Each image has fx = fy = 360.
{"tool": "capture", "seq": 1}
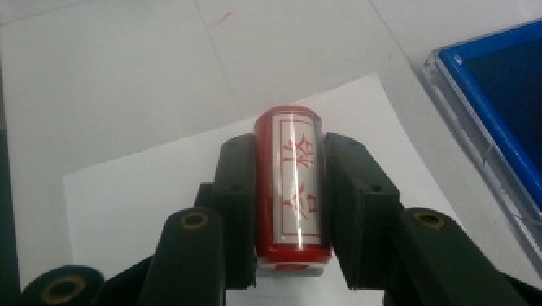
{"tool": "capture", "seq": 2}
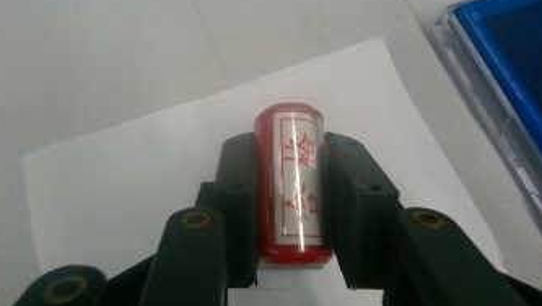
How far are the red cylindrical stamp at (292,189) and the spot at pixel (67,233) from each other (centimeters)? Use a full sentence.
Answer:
Taking depth into account, the red cylindrical stamp at (292,189) and the spot at pixel (67,233) are 8.9 centimetres apart.
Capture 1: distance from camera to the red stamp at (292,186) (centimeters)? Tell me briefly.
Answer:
The red stamp at (292,186) sits 8.9 centimetres from the camera.
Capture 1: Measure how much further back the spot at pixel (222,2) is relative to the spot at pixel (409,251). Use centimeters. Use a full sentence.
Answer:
Compared with the spot at pixel (409,251), the spot at pixel (222,2) is farther from the lens by 13.0 centimetres.
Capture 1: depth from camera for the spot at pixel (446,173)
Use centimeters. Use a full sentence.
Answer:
From the lens, the spot at pixel (446,173) is about 16.1 centimetres away.
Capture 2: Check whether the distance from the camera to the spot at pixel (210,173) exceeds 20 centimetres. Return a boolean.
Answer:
False
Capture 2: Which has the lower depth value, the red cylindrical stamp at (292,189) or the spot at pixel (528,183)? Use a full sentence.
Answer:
Between the red cylindrical stamp at (292,189) and the spot at pixel (528,183), the one that comes first in depth is the red cylindrical stamp at (292,189).
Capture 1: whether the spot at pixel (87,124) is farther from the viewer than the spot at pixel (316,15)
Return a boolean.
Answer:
False
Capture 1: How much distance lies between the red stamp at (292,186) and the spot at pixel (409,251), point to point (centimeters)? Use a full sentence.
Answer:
From the red stamp at (292,186) to the spot at pixel (409,251) it is 3.3 centimetres.
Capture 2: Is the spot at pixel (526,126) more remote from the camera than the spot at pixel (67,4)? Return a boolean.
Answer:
False
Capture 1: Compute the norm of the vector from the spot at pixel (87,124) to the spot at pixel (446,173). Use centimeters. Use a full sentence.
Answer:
The real-world distance between the spot at pixel (87,124) and the spot at pixel (446,173) is approximately 16.8 centimetres.
